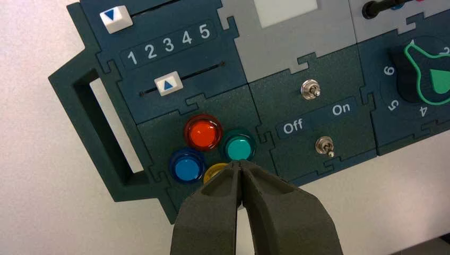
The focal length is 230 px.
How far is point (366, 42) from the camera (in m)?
0.19
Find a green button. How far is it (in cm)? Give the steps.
Location: (238, 146)
Opposite edges: (226, 148), (251, 148)
Apparent span = 251 - 226 = 25 px
Actual span ≈ 2.1 cm
Depth = focal length × actual span / apparent span = 230 × 2.1 / 25 = 19.3 cm
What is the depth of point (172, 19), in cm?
17.4
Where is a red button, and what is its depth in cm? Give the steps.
Location: (202, 127)
Opposite edges: (184, 132), (222, 132)
Apparent span = 222 - 184 = 38 px
Actual span ≈ 3.1 cm
Depth = focal length × actual span / apparent span = 230 × 3.1 / 38 = 18.8 cm
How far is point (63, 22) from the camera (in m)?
0.24
